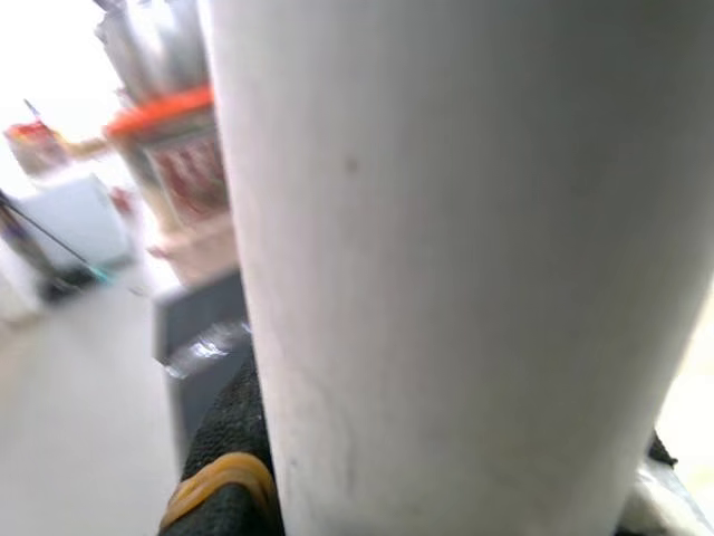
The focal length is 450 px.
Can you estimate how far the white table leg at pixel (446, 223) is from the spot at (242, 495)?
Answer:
0.047 metres
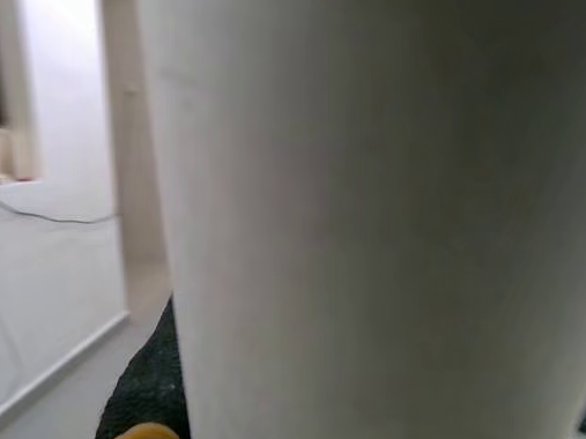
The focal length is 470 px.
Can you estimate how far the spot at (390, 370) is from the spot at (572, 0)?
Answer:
0.041 metres
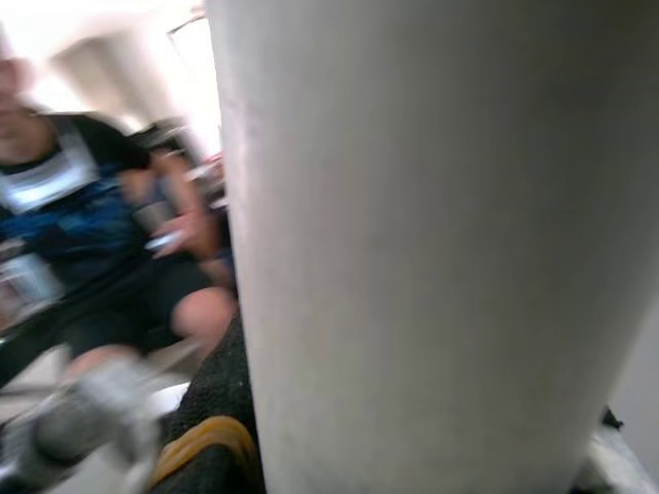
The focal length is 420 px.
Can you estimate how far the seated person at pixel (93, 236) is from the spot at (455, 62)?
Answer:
1.136 metres
